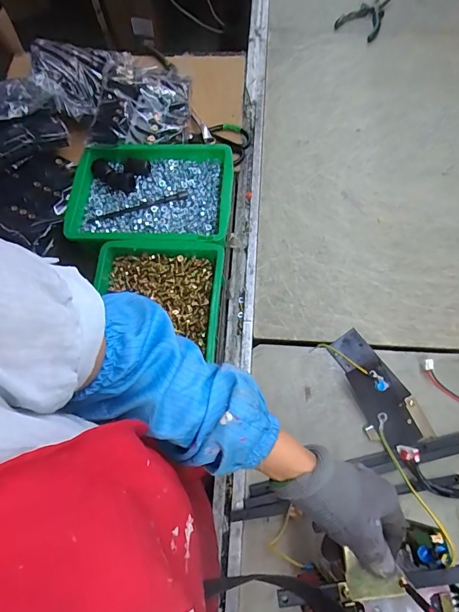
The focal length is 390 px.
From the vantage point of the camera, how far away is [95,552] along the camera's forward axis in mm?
184

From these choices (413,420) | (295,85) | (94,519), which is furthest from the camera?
(295,85)

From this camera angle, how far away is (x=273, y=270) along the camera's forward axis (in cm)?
62.7

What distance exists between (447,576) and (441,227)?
49.1cm

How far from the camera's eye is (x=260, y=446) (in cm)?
33.1

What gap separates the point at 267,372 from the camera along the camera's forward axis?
1.868ft

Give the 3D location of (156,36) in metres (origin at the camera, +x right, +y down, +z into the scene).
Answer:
(-0.320, -1.191, 1.713)

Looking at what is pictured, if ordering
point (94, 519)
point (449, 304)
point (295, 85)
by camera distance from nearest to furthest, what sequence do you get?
point (94, 519), point (449, 304), point (295, 85)

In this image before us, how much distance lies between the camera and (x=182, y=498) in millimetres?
288

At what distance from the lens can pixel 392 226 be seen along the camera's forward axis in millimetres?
649

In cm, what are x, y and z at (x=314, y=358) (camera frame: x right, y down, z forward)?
(12.4, 7.6, 57.0)

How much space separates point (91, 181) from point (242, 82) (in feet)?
1.196

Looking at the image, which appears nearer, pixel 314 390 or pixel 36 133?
pixel 314 390

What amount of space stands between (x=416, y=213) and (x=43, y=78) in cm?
63.6

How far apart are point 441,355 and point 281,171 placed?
0.398 metres

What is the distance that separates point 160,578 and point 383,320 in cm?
47.2

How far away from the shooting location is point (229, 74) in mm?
749

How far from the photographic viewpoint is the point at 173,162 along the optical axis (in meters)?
0.640

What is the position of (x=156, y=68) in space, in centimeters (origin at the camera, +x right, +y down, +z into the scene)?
(-13.4, -43.5, 71.0)

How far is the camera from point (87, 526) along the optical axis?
18.6 centimetres

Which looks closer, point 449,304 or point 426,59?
point 449,304

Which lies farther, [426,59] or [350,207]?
[426,59]

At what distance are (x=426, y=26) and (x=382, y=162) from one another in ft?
1.252
